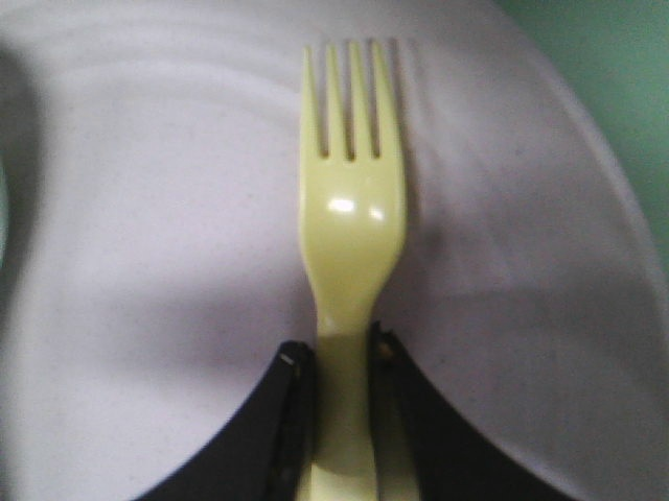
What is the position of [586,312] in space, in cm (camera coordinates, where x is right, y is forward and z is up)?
(5.6, 11.5, -1.6)

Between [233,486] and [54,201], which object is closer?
[233,486]

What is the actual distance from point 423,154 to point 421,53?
0.072ft

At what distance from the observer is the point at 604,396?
0.11m

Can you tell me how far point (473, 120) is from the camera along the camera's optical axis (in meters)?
0.12

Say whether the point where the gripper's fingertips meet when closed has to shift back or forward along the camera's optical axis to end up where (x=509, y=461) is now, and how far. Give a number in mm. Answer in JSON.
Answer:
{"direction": "back", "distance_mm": 48}

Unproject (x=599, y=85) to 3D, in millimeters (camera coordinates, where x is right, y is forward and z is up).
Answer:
(59, 114, 34)

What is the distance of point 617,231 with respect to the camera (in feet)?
0.37

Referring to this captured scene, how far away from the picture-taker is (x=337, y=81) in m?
0.11

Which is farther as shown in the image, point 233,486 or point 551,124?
point 551,124

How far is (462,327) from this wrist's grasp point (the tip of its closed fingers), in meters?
0.03

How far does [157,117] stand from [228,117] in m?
0.02

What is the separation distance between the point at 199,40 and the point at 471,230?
0.08 meters

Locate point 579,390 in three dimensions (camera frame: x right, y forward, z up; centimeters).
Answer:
(5.5, 11.6, -3.4)

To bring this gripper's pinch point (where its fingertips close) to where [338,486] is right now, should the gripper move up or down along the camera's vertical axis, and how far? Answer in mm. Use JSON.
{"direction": "down", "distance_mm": 20}

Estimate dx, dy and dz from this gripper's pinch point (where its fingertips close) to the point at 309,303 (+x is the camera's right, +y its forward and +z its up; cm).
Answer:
(-0.8, 0.9, 1.6)

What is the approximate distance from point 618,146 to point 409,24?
54mm

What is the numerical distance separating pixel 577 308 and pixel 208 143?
0.302 ft

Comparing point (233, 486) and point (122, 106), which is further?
point (122, 106)

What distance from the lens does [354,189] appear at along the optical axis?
111 millimetres

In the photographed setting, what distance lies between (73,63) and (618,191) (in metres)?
0.13

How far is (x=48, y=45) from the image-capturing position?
121 mm

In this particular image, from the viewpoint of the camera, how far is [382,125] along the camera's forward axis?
0.11m

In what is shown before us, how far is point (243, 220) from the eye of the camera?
12.4cm

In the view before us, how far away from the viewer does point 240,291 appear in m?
0.13
